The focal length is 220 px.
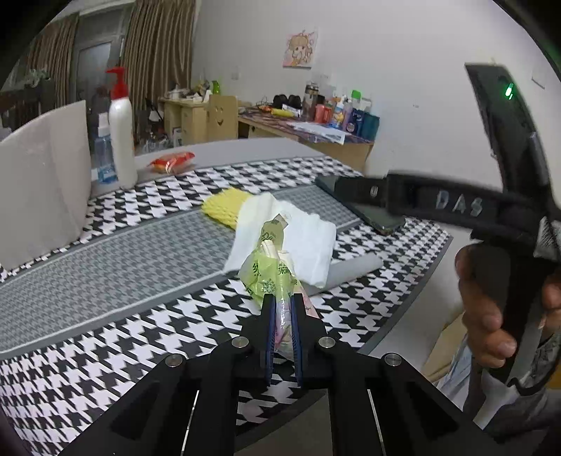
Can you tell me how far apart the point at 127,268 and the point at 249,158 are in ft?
1.09

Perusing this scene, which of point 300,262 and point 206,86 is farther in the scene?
point 206,86

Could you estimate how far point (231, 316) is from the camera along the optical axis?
6.26 inches

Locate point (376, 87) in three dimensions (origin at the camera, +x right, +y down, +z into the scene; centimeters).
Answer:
(50.5, -84.1, 85.5)

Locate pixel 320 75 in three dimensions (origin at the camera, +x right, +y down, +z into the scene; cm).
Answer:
(24.5, -108.1, 106.3)

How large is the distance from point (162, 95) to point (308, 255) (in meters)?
3.80

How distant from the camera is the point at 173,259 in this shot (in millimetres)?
191

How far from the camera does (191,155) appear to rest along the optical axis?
1.126 ft

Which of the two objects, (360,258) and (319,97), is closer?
(360,258)

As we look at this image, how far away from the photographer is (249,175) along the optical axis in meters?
0.35

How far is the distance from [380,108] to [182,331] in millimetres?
1243

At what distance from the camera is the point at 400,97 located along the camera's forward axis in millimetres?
784

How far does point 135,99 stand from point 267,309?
377.1 centimetres

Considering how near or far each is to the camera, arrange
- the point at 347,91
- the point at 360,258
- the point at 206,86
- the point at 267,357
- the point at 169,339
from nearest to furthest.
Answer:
the point at 267,357, the point at 169,339, the point at 360,258, the point at 347,91, the point at 206,86

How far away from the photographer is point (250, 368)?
6.9 centimetres

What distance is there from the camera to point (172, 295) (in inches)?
6.36

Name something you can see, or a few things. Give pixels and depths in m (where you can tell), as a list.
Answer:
- green tissue packet [263, 274]: 0.126 m
- grey foam strip [354, 268]: 0.210 m
- yellow foam net [224, 207]

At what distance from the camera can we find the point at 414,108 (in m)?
0.76
